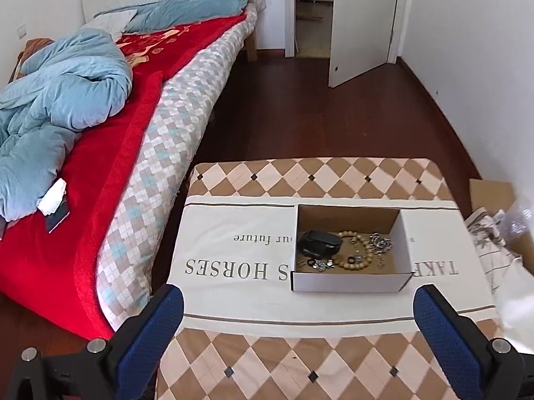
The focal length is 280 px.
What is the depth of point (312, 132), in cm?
143.2
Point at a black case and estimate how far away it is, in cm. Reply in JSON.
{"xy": [318, 241], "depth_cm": 43.7}
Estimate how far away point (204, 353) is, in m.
0.362
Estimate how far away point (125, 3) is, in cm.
147.0
